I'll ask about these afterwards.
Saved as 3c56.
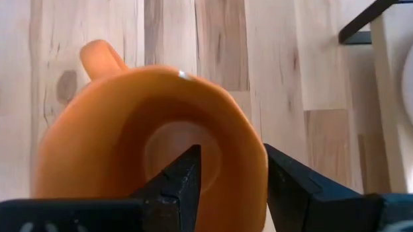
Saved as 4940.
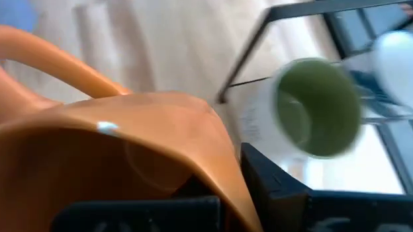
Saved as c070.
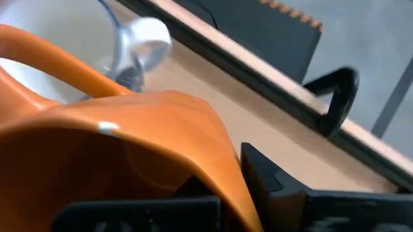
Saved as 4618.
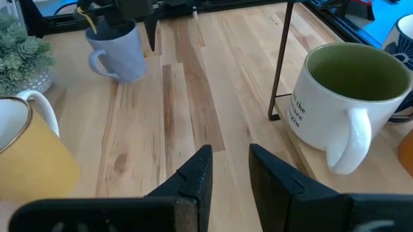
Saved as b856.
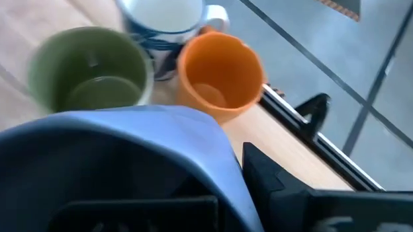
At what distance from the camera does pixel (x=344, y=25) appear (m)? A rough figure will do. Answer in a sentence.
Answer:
Pixel (x=344, y=25) is at a depth of 2.03 meters.
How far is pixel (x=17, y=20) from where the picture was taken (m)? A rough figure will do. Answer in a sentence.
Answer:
The camera sees pixel (x=17, y=20) at a depth of 0.32 meters.
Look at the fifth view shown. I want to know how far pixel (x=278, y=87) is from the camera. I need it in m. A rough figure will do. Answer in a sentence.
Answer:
The distance between the camera and pixel (x=278, y=87) comes out to 1.53 meters.
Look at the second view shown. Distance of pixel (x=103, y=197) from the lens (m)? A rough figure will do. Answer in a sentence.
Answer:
Pixel (x=103, y=197) lies at roughly 0.12 meters from the camera.
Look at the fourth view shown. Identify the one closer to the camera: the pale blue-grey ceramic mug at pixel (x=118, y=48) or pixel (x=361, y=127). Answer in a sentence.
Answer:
Of the pale blue-grey ceramic mug at pixel (x=118, y=48) and pixel (x=361, y=127), the camera is closer to pixel (x=361, y=127).
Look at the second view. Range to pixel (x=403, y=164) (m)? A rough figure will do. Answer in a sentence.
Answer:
The range from the camera to pixel (x=403, y=164) is 0.33 meters.
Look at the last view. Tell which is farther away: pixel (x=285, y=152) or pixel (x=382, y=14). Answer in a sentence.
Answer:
Ranking pixel (x=285, y=152) and pixel (x=382, y=14) by depth, the farther comes out as pixel (x=382, y=14).
